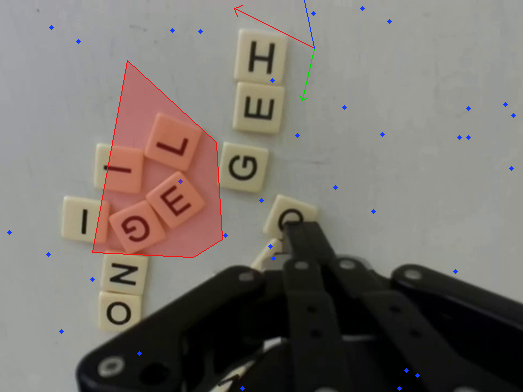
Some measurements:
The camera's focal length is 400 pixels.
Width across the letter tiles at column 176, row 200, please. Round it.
Roughly 2cm
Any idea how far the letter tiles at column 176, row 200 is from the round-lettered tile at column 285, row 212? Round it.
Roughly 5cm
